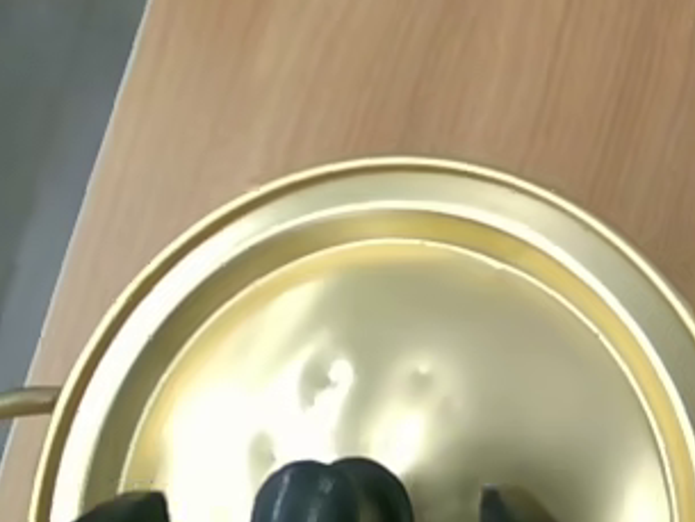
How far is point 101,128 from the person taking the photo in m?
1.379

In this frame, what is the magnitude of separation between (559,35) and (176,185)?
0.146m

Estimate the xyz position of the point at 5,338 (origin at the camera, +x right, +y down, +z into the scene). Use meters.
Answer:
(-0.501, 0.116, 1.345)

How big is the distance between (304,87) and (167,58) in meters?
0.064

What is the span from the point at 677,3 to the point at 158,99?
0.626 ft

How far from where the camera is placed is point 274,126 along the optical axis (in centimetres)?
32.1

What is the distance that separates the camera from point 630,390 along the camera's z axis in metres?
0.168

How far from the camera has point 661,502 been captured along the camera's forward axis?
16.1 centimetres

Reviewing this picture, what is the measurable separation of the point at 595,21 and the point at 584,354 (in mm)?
147

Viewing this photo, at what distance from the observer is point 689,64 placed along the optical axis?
26.2cm

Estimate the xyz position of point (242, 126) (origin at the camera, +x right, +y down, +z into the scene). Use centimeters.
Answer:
(-3.7, -4.8, 32.6)

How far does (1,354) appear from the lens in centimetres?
134.1

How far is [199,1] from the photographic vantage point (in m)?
0.352

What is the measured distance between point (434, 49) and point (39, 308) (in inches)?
45.07

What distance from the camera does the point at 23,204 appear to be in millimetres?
1404

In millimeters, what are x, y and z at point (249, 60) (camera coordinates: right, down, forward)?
(-35, -73, 334)

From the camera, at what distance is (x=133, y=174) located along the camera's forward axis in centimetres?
34.1
